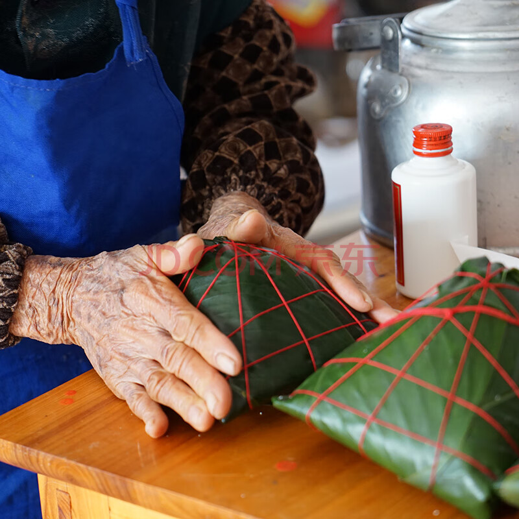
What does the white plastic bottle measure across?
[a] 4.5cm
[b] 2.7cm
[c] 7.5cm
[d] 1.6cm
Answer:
[c]
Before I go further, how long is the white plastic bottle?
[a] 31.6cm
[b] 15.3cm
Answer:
[b]
